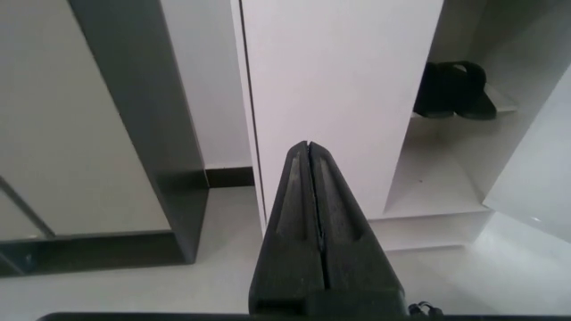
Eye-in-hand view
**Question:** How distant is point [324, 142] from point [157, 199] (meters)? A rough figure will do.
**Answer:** About 0.24 m

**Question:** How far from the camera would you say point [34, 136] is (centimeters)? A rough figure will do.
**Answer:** About 33 cm

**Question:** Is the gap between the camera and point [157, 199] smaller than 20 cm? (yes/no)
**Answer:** No

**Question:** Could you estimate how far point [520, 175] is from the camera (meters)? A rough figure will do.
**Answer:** About 0.41 m

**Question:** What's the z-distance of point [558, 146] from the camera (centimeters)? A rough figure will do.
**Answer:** About 37 cm

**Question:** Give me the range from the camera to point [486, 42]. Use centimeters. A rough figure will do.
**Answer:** About 46 cm

